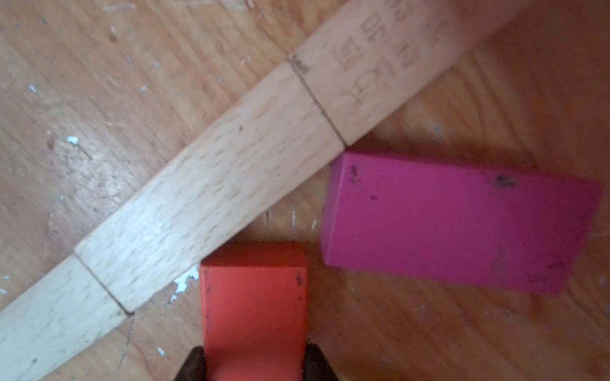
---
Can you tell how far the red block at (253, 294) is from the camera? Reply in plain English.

In camera coordinates, the red block at (253, 294) has a depth of 8.0 cm.

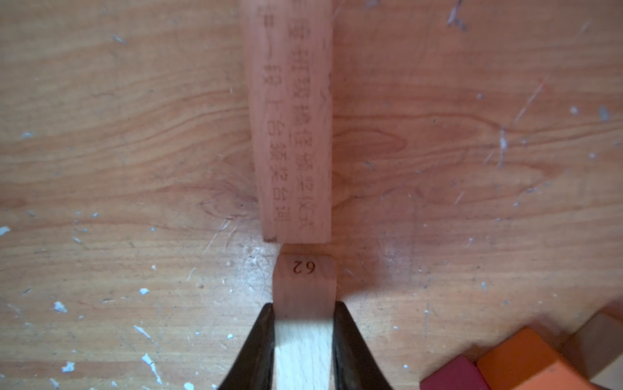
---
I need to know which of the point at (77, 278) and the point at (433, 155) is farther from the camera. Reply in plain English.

From the camera's viewpoint, the farther of the point at (77, 278) and the point at (433, 155) is the point at (77, 278).

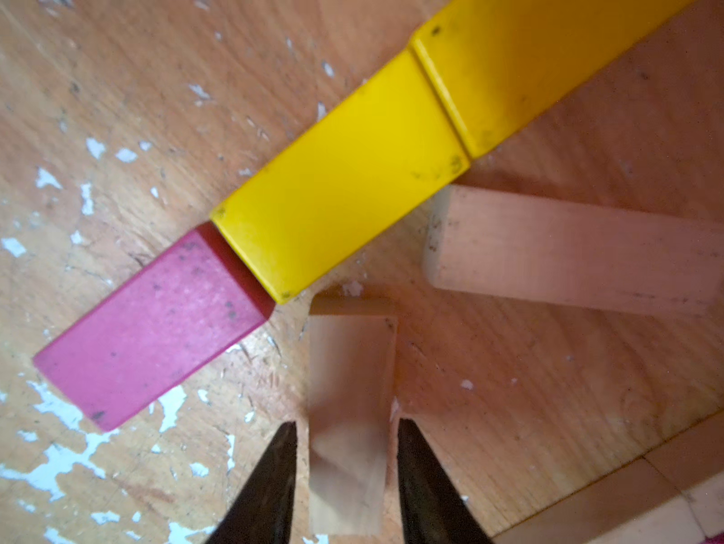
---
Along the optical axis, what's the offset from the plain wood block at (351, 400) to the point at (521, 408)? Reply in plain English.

Seen from the camera, the point at (521, 408) lies further off than the plain wood block at (351, 400) by about 2.3 cm.

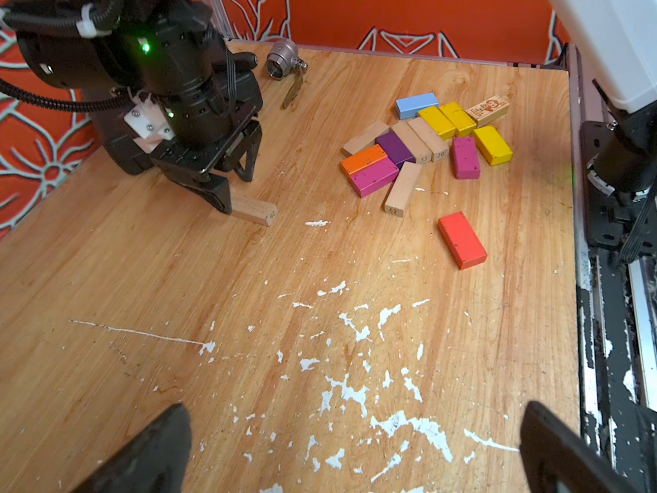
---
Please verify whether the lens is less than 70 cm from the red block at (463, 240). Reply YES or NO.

YES

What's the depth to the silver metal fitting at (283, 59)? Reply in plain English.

The picture puts the silver metal fitting at (283, 59) at a depth of 58.5 cm.

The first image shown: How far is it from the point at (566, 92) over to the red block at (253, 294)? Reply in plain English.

The red block at (253, 294) lies at a distance from the point at (566, 92) of about 9.6 cm.

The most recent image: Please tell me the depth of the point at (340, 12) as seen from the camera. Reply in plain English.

The camera depth at the point at (340, 12) is 66.7 cm.

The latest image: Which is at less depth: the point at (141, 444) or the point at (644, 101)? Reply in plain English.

Weighing the point at (141, 444) against the point at (644, 101) for camera distance, the nearer is the point at (141, 444).

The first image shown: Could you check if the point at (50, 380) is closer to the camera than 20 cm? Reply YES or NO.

YES

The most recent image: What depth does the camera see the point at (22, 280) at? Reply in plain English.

The distance between the lens and the point at (22, 280) is 44.8 cm.

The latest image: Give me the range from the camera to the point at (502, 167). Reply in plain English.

The point at (502, 167) sits 42.1 cm from the camera.

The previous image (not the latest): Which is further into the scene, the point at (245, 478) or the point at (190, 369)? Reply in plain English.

Of the point at (245, 478) and the point at (190, 369), the more distant from the viewpoint is the point at (245, 478).

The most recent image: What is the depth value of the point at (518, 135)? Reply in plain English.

The point at (518, 135) sits 44.6 cm from the camera.

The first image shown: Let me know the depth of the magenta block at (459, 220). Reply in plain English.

The magenta block at (459, 220) sits 8.0 cm from the camera.

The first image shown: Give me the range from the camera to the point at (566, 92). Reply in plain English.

Relative to the camera, the point at (566, 92) sits at a depth of 9.0 cm.

